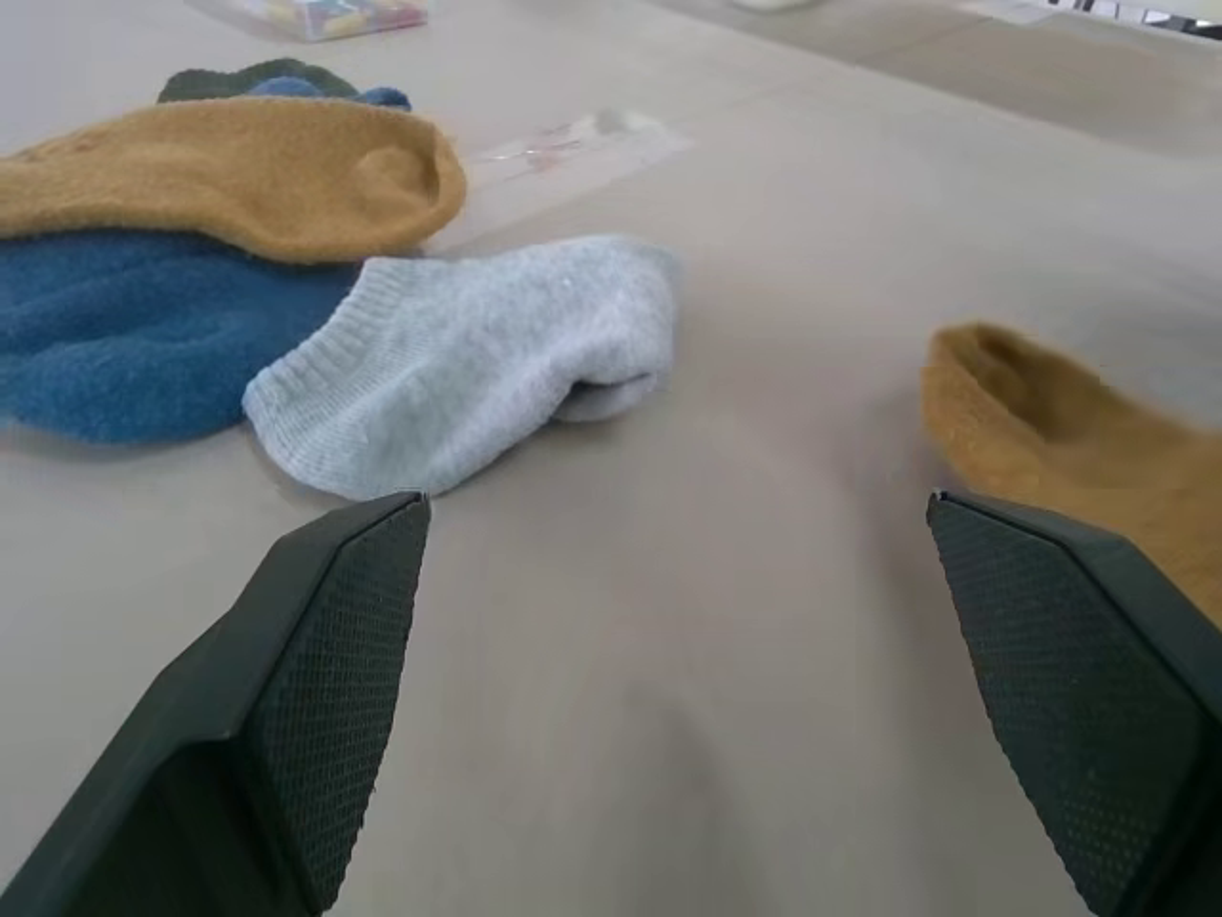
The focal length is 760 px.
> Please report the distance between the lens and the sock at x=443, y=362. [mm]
197 mm
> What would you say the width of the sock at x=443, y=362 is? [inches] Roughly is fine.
4 in
